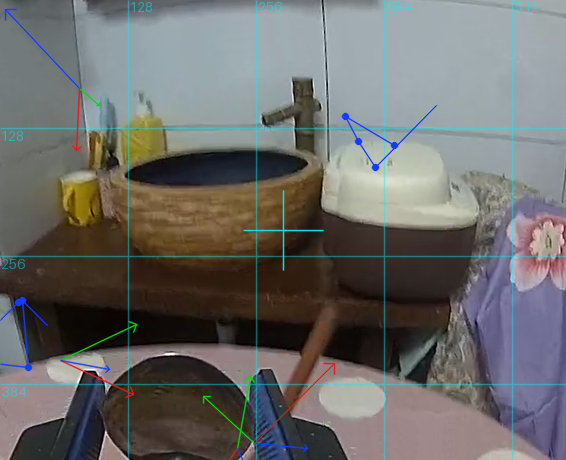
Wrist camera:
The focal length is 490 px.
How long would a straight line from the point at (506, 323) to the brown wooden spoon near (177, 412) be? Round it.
26 inches
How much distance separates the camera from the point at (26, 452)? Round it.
3 inches
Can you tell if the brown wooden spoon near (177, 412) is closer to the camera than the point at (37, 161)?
yes
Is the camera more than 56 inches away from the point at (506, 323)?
no
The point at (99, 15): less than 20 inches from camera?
no
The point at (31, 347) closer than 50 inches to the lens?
yes
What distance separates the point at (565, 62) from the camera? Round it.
38 inches
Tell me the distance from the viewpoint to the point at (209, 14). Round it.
40 inches
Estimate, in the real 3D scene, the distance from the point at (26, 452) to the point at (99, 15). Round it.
47 inches
